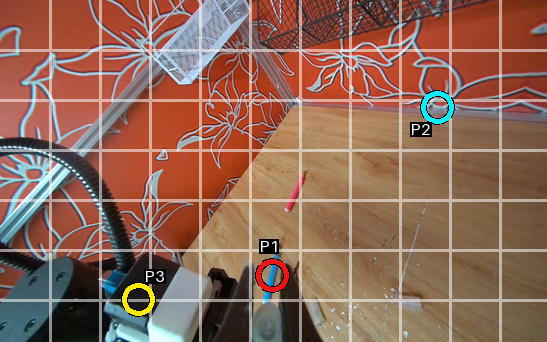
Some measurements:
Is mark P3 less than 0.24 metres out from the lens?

Yep

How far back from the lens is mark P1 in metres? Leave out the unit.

0.442

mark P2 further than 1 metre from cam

Nope

